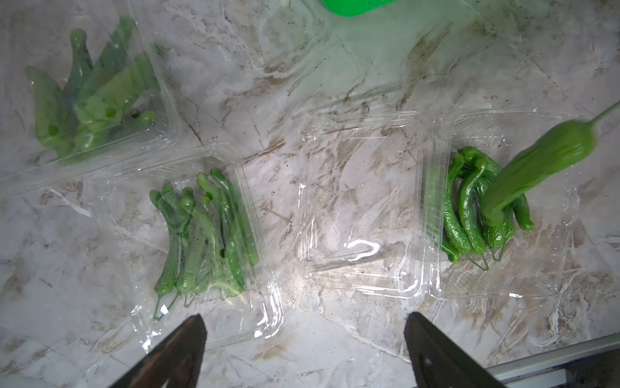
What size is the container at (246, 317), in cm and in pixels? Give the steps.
Actual size ≈ 22.3 cm
Opposite edges: (158, 158), (215, 347)
Apparent size = √((215 − 158)² + (347 − 158)²) = 197 px
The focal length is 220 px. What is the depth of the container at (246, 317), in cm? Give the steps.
Distance from the camera = focal length × actual size ÷ apparent size = 220 × 22.3 ÷ 197 = 24.9 cm
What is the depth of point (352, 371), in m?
0.282
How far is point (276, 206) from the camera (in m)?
0.251
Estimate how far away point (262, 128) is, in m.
0.239
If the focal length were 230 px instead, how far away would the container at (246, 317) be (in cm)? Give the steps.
Distance from the camera = focal length × actual size ÷ apparent size = 230 × 22.3 ÷ 197 = 26.0 cm
